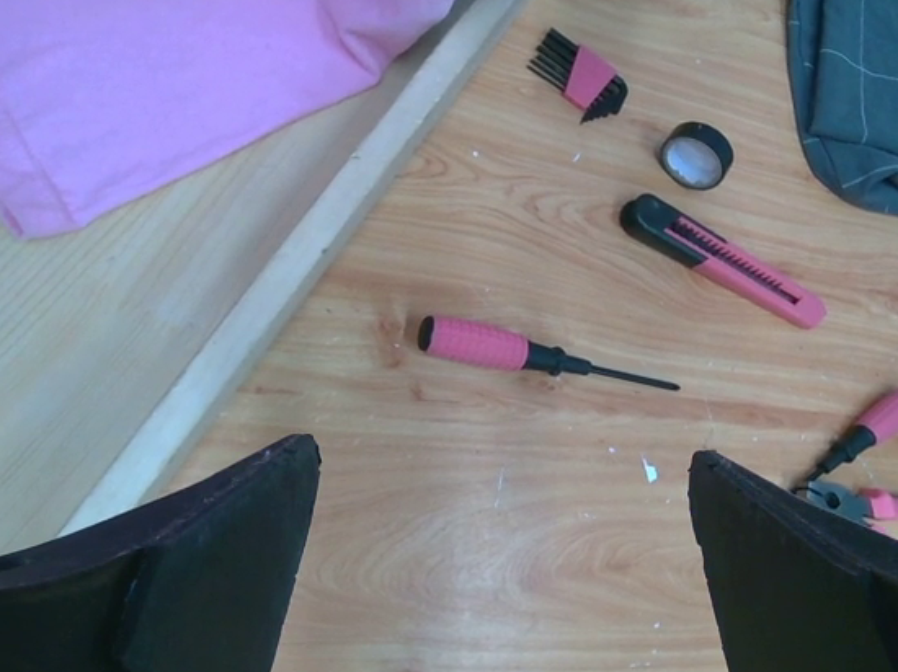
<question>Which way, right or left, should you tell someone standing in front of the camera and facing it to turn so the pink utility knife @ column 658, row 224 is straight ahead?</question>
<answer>Left</answer>
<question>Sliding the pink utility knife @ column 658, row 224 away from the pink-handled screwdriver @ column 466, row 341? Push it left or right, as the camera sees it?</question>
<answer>Right</answer>
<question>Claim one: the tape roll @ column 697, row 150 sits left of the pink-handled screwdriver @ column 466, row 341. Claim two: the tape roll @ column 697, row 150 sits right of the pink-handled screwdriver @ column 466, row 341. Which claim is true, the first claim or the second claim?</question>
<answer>The second claim</answer>
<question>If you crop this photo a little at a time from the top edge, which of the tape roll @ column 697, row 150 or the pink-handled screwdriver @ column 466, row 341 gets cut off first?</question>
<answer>The tape roll</answer>
